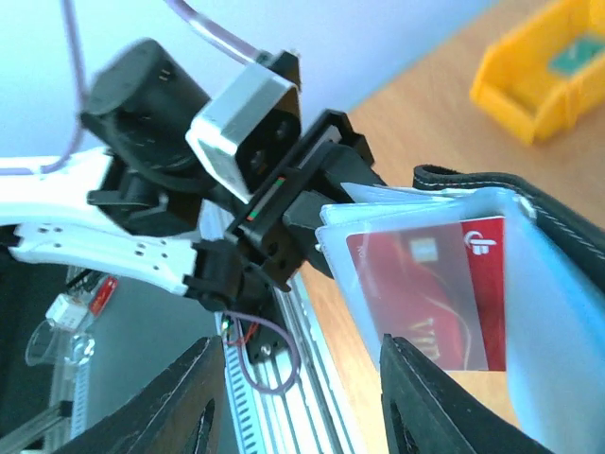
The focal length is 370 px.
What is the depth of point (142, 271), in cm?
44.7
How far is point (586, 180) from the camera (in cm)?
41.6
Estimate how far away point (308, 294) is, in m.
0.55
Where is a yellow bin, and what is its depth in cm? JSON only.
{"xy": [541, 78], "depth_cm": 49.6}
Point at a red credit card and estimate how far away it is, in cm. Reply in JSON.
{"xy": [419, 290], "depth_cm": 14.8}
